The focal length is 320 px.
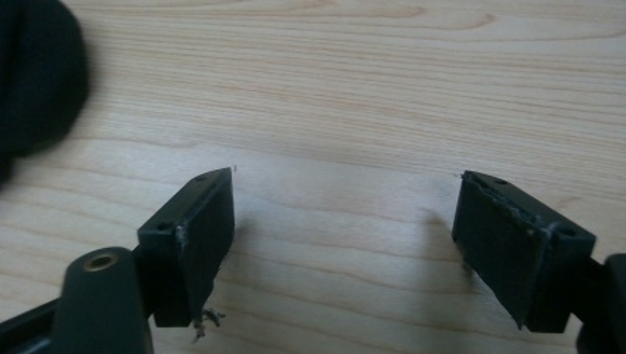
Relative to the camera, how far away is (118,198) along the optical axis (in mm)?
110

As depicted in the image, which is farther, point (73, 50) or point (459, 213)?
point (73, 50)

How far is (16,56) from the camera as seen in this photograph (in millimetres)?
119

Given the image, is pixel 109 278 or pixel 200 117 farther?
pixel 200 117

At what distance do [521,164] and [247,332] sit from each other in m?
0.109

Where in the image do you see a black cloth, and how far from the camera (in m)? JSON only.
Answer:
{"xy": [36, 81], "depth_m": 0.115}

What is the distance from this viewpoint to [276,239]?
10.3 cm

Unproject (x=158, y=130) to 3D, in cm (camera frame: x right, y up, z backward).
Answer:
(-6.0, 1.8, -12.4)

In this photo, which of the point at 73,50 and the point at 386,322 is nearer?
the point at 386,322

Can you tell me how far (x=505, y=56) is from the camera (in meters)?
0.143

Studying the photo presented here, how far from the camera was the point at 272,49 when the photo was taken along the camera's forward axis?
14.6 cm

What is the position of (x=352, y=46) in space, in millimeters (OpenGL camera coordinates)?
(18, 60, -146)

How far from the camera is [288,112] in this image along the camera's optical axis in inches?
5.04

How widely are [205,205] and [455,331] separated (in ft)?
0.250

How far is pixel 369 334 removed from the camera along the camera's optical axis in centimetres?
9.0

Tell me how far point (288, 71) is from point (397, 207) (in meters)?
0.075

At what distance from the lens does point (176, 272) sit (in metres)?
0.062

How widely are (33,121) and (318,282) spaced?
11.3 centimetres
